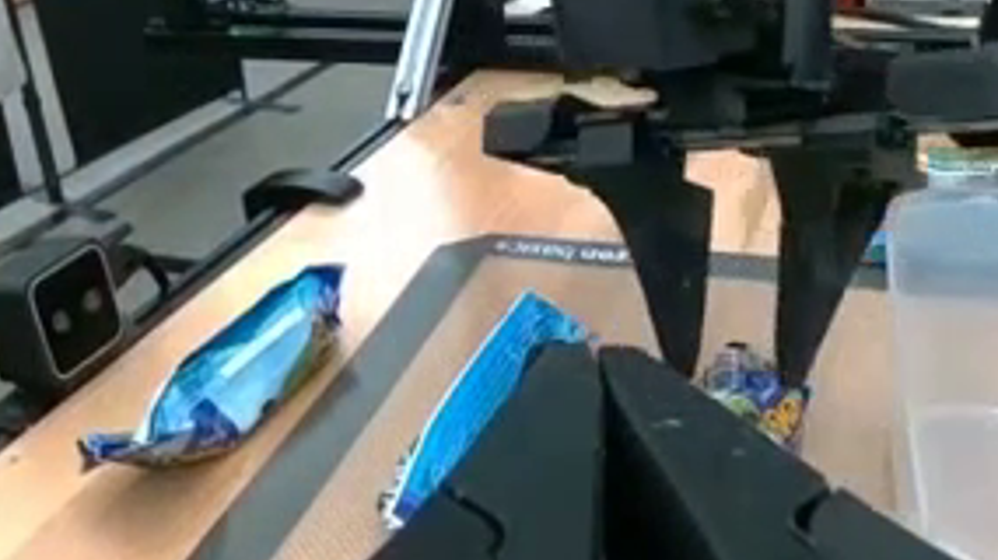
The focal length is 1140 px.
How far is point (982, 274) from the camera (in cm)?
39.2
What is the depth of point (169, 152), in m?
3.396
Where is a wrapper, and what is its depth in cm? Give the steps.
Location: (236, 379)
Edge pixels: (200, 350), (258, 424)
Apparent size = sqrt((258 - 200)^2 + (424 - 350)^2) = 94 px
Physical size ≈ 3.5 cm
Distance = focal length * physical size / apparent size = 1140 * 3.5 / 94 = 42.4 cm
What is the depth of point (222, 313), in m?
0.496
